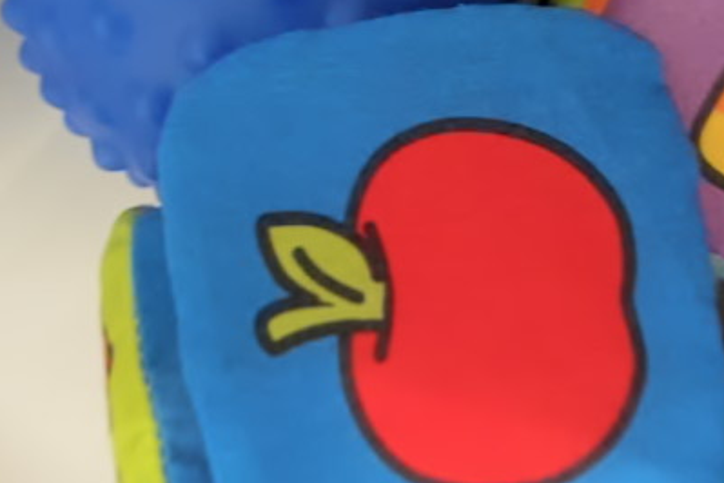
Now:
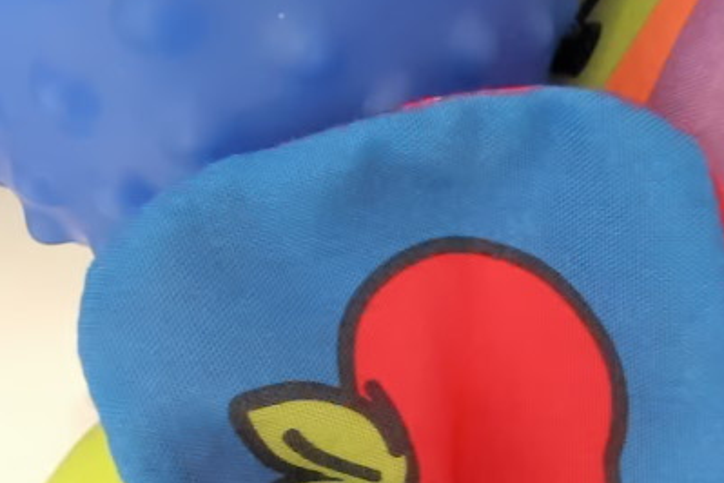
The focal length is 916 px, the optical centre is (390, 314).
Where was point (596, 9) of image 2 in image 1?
out of view
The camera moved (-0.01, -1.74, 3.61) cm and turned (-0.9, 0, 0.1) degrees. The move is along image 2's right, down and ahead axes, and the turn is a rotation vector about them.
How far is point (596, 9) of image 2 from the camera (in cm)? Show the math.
Same point in image 1: out of view, so can't triangulate
Depth by eye ≈ 13.7 cm
